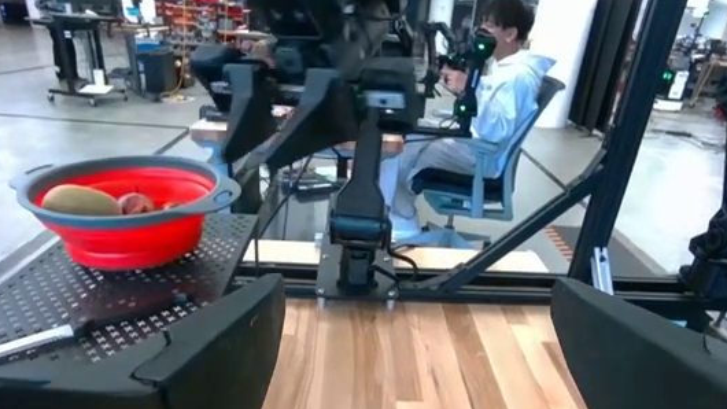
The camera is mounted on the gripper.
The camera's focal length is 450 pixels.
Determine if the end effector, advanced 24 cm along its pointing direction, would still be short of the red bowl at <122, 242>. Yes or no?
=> Yes
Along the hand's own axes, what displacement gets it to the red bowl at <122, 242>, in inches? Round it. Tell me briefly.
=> Go 11 in left, 4 in down and 12 in forward.
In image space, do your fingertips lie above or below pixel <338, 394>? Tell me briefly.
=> In the picture, the fingertips are above pixel <338, 394>.
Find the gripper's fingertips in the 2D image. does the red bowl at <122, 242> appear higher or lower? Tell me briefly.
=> In the 2D image, the red bowl at <122, 242> appears higher than the gripper's fingertips.
